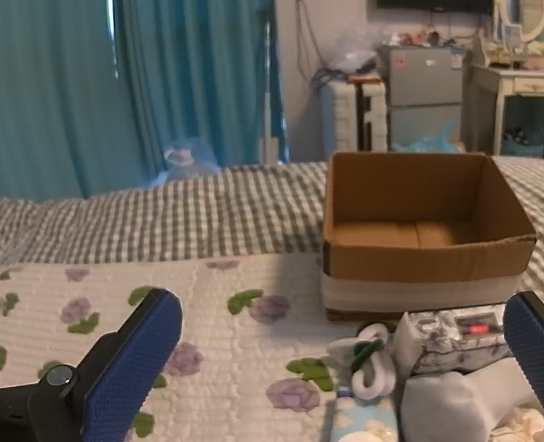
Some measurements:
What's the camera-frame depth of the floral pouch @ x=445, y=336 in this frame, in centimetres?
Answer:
28.0
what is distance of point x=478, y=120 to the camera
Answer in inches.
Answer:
77.0
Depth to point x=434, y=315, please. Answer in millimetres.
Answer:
300
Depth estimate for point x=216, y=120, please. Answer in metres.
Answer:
2.236
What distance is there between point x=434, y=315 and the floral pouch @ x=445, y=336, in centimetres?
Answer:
2.4
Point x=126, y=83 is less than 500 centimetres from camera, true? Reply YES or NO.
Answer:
YES
